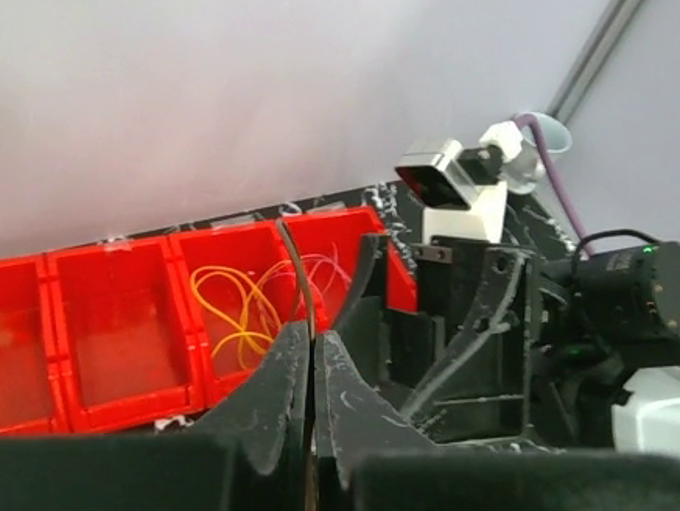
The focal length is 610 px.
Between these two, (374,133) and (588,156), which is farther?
(588,156)

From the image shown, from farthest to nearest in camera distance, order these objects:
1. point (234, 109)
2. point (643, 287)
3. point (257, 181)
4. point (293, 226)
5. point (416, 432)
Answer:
1. point (257, 181)
2. point (293, 226)
3. point (234, 109)
4. point (643, 287)
5. point (416, 432)

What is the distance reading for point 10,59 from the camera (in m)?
0.490

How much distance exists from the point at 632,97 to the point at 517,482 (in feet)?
2.896

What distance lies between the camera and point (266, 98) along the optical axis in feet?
2.140

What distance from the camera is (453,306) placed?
359mm

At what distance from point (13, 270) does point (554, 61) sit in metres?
0.716

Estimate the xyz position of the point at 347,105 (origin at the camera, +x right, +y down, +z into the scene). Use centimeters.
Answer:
(0.9, -17.6, 71.5)

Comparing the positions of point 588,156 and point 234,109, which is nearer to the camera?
point 234,109

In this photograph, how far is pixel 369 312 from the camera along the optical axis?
39.4 cm

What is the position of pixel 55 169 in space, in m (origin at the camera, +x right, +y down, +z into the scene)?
(-0.284, -0.086, 0.596)

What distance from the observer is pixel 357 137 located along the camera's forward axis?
0.773m

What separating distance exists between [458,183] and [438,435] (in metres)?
0.280

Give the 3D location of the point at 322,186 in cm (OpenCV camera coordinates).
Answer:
(-2.3, -9.3, 81.7)

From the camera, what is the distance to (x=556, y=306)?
0.384 meters

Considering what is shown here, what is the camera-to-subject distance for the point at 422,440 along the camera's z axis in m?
0.080

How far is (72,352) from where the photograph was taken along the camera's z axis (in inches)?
21.63

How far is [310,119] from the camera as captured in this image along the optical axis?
706 millimetres

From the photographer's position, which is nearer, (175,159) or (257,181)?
(175,159)

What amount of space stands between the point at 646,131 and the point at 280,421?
842mm

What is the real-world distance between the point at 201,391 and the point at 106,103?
0.286 metres

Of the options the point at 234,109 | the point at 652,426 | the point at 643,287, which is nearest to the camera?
the point at 643,287

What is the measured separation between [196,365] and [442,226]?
0.958 ft
